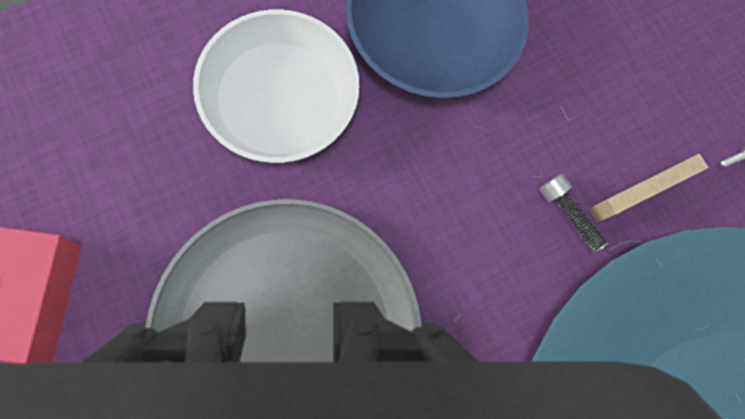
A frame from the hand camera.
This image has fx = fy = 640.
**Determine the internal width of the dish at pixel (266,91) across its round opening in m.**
0.08

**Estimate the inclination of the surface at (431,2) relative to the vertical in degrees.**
90

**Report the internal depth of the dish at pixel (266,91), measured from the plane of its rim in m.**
0.02

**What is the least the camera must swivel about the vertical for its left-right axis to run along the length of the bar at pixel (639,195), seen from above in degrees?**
26

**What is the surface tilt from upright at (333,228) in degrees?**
61

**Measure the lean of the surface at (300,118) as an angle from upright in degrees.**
90

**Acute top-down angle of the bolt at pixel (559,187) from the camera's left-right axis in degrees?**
56

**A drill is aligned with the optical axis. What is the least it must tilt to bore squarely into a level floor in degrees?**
14

